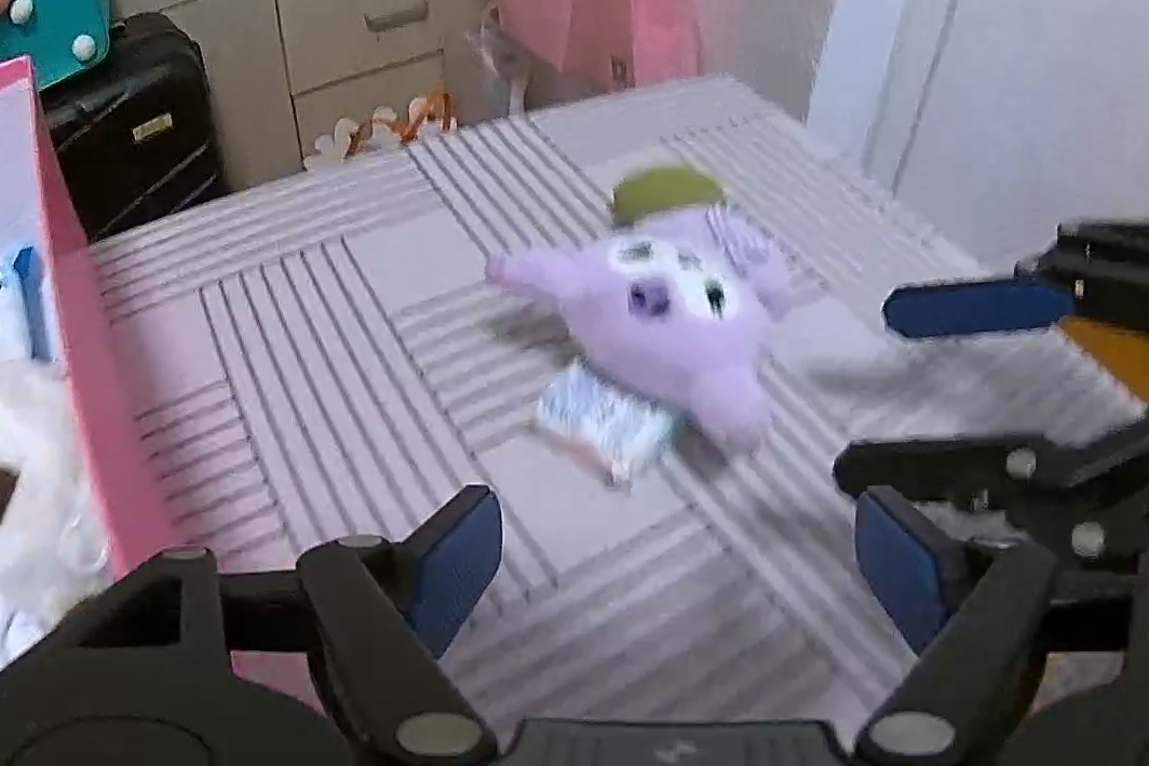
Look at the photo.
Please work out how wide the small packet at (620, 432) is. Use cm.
That'd be about 2.6 cm.

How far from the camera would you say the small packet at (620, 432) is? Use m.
That's 0.263 m.

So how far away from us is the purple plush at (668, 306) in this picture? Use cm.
Estimated at 26.3 cm.

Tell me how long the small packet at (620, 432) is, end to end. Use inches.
1.8 in end to end.

